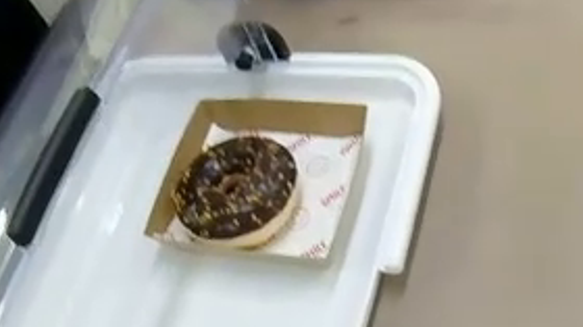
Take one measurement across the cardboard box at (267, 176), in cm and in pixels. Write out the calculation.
Real size: about 13.9 cm
Opposite edges: (170, 166), (350, 185)
Apparent size = sqrt((350 - 170)^2 + (185 - 166)^2) = 181 px
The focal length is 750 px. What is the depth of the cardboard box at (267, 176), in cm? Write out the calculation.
Distance = focal length * real size / apparent size = 750 * 13.9 / 181 = 57.6 cm
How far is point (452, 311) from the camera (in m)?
0.472
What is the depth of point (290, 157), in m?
0.537
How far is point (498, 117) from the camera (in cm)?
52.7
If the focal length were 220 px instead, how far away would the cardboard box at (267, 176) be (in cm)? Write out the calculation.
Distance = focal length * real size / apparent size = 220 * 13.9 / 181 = 16.9 cm
